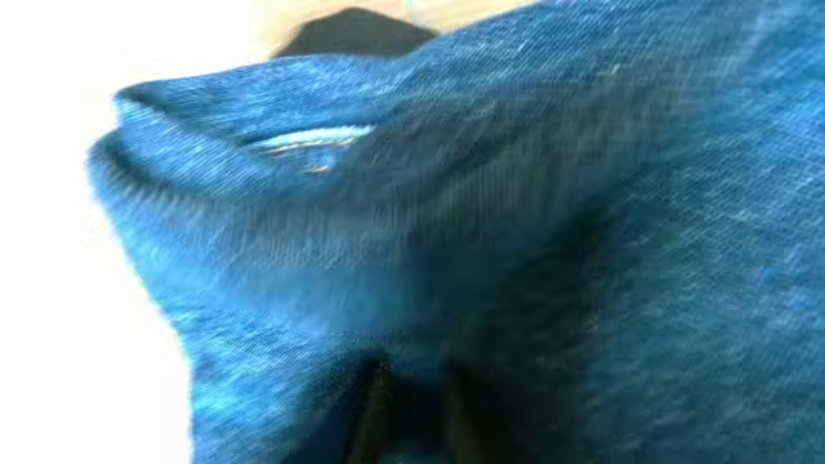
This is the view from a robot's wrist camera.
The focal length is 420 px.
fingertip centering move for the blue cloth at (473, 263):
Right: 0.016 m, then up: 0.017 m
